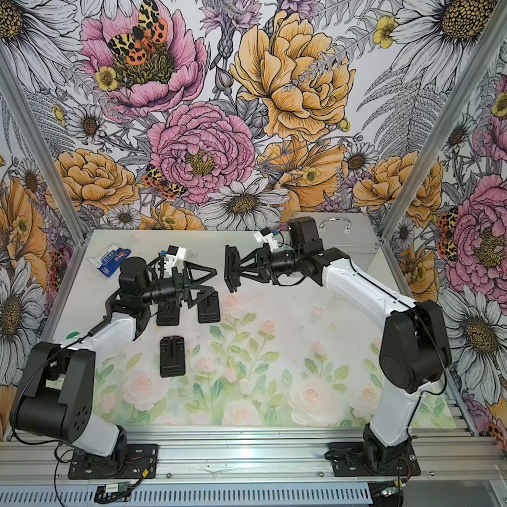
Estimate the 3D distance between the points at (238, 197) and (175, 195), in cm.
22.4
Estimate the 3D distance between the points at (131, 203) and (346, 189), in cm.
77.1
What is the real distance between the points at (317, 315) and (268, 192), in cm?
45.2
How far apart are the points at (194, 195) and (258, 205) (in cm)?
23.9
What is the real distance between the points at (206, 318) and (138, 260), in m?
0.371
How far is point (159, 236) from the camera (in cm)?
125.3
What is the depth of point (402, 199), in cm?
113.1
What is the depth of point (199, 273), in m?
1.126
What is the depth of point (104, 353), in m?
0.554
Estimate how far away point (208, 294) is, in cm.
82.4
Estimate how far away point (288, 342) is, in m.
0.958
